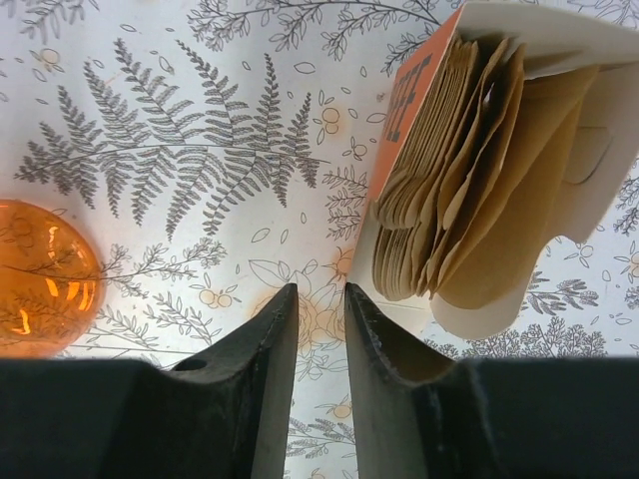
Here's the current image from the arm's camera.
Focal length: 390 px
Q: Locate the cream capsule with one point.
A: There isn't a cream capsule in this view.
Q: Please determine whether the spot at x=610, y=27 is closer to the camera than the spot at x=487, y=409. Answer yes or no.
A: no
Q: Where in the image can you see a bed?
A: The camera can't see the bed from here.
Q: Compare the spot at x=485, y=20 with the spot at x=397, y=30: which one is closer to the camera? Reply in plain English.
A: The spot at x=485, y=20 and the spot at x=397, y=30 differ in depth, and the closer of them is the spot at x=485, y=20.
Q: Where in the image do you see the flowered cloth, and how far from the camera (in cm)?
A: x=180, y=130, 20.3 cm
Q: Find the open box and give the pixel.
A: x=600, y=130
